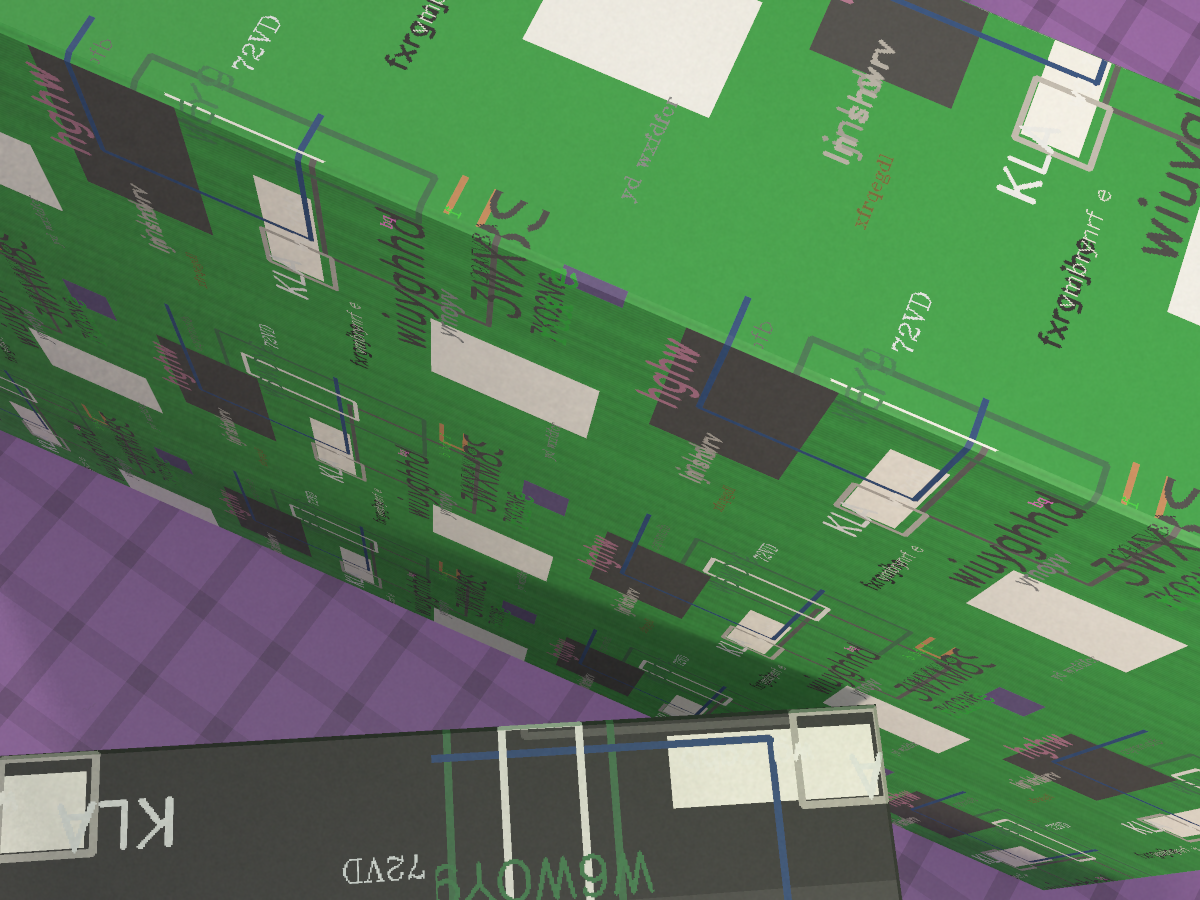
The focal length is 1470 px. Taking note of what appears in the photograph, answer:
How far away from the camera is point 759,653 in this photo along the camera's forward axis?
25.4 centimetres

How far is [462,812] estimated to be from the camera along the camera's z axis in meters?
0.23

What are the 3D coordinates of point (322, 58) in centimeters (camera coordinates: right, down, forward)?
(-3.0, -4.3, 16.1)

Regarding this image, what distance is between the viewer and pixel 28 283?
0.23 metres

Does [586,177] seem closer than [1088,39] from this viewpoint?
Yes

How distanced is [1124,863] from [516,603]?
127mm

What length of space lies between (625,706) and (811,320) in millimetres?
196

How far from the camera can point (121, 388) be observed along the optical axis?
0.27 meters

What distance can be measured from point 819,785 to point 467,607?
98 mm

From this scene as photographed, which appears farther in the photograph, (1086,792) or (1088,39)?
(1088,39)

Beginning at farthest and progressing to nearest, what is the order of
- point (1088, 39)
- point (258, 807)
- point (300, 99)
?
point (1088, 39)
point (258, 807)
point (300, 99)

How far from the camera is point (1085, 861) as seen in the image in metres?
0.29

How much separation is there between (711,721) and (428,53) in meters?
0.13

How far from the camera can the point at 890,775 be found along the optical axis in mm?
295

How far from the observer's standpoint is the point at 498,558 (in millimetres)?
268

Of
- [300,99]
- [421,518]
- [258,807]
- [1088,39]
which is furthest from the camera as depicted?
[1088,39]

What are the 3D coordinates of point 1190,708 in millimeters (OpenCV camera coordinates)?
(78, 34, 195)

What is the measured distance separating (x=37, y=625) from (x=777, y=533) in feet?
0.66

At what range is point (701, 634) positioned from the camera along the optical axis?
0.848ft

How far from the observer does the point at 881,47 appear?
0.17m

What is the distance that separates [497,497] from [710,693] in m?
0.08

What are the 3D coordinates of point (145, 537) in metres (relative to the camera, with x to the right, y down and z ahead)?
(-0.105, 0.020, 0.339)
